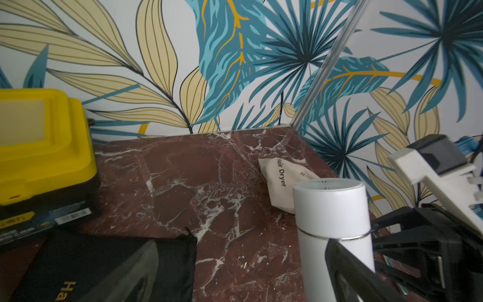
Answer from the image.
1. What distance is the beige bag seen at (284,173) from the robot's fingertips? Report lengths in centimeters. Round it. Return JSON.
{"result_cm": 40}
